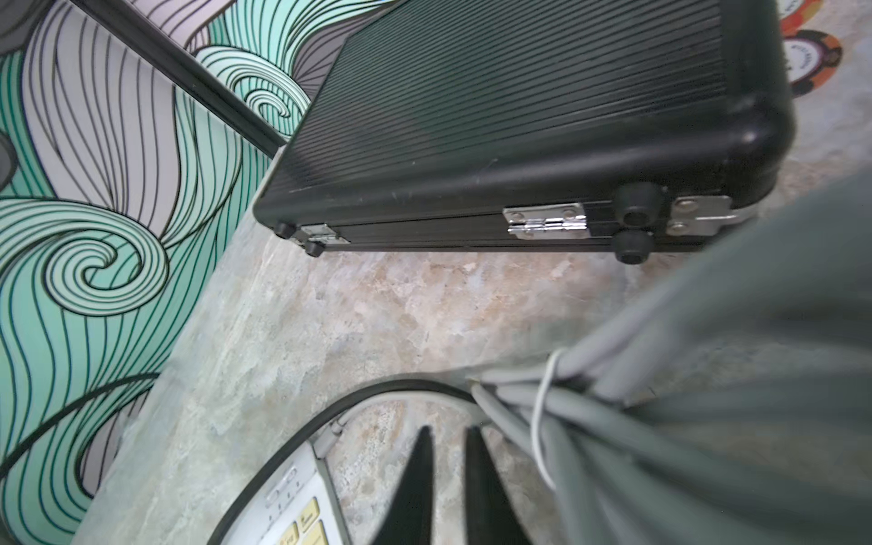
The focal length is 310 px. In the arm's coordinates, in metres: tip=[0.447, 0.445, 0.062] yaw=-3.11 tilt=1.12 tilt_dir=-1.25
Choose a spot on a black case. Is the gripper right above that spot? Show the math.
Black case: at (486, 106)
Where the gripper would land: (509, 456)
Offset right in the picture: about 0.029 m, after correcting for the viewing angle (in raw pixels, the point is left of the landing spot)
Offset up in the picture: about 0.129 m
Picture right, in the arm's axes = (cos(yaw), sin(yaw)) = (cos(-3.11), sin(-3.11)) = (-1.000, -0.032)
Picture up, in the arm's axes = (-sin(yaw), cos(yaw)) = (0.032, -1.000)
Move = offset right * picture right + offset up * picture up = 0.029 * (-1.000, -0.032) + 0.129 * (0.032, -1.000) = (-0.025, -0.130) m
New position = tip + move = (0.447, 0.445) + (-0.025, -0.130) = (0.422, 0.315) m
Length of the move = sqrt((-0.025)^2 + (-0.130)^2) = 0.132 m
Lined up (within 0.02 m)? 0.132 >= 0.02, so no
